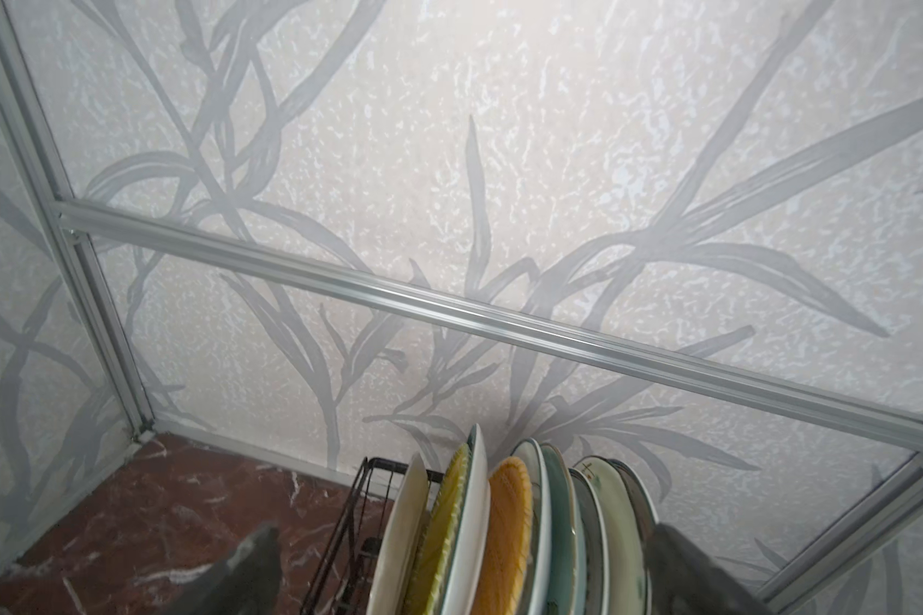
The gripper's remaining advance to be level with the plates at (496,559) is 13 centimeters.
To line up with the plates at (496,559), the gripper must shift right.
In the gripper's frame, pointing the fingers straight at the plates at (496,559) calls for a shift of 3 centimeters to the right and 20 centimeters down.
